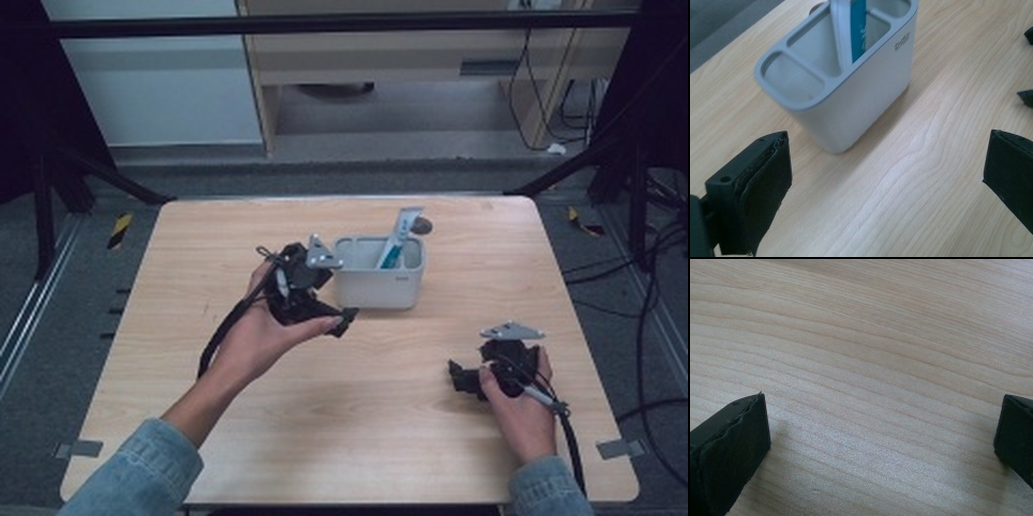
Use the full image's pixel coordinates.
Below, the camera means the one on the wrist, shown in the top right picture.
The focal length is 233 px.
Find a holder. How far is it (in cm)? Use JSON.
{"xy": [851, 90], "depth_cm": 19.1}
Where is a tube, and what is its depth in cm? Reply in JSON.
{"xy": [854, 26], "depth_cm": 20.4}
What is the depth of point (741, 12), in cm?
135.0
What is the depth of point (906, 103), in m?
0.29
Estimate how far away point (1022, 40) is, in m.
0.31
